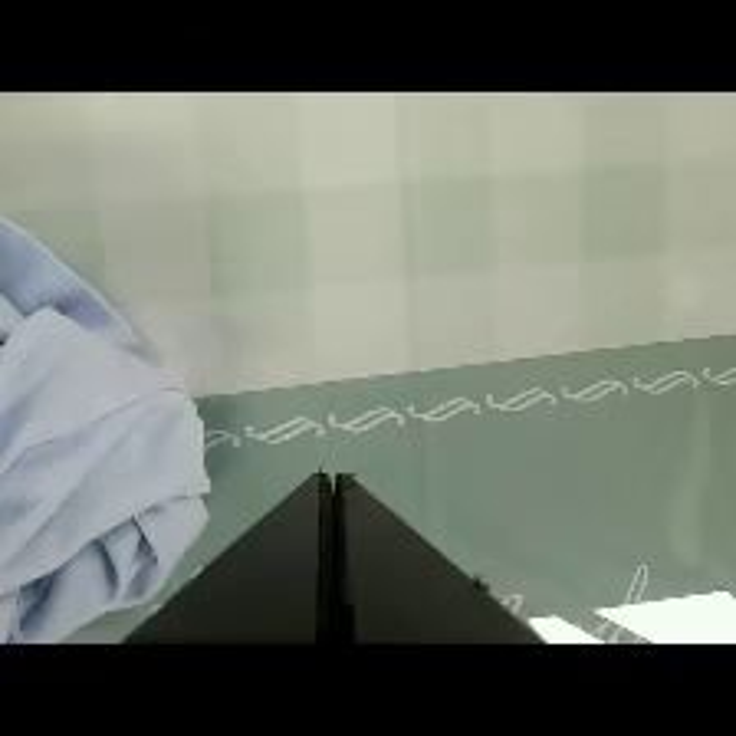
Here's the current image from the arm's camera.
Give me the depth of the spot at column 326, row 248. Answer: about 32.3cm
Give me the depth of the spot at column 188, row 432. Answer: about 32.5cm
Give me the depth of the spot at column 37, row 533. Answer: about 32.2cm
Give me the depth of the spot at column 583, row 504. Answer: about 36.8cm
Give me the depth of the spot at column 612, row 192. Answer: about 34.2cm
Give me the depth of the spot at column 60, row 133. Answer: about 29.6cm
